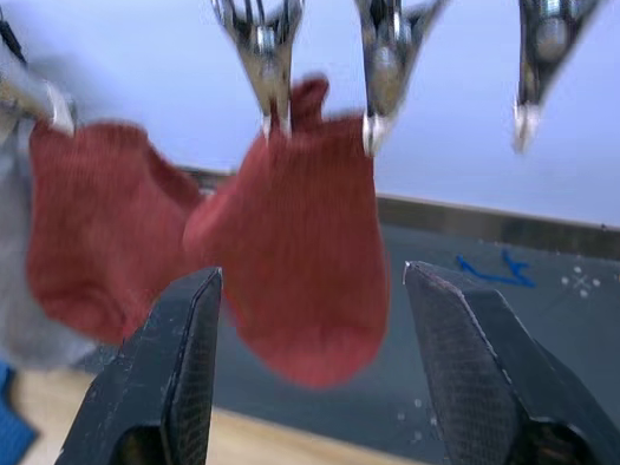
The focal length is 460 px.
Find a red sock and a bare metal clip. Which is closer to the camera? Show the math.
Red sock: at (112, 205), depth ≈ 23.5 cm
Bare metal clip: at (262, 38), depth ≈ 15.9 cm
Depths: 15.9 < 23.5
Answer: bare metal clip
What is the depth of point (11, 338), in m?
0.28
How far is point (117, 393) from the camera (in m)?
0.06
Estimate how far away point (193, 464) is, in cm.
6.9
